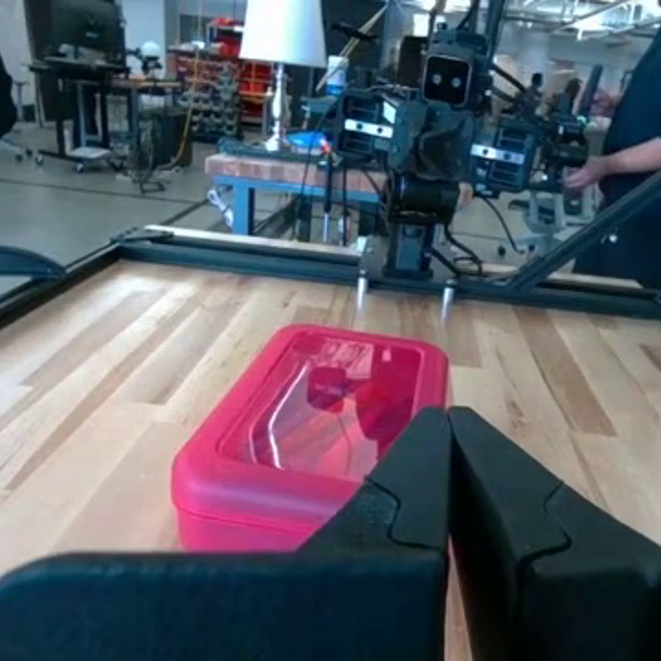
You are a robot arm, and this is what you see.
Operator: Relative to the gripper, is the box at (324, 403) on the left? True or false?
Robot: true
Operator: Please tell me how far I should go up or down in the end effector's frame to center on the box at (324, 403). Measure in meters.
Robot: Move 0.123 m down.
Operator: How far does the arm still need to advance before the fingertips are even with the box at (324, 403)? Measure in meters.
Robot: About 0.264 m along the axis.
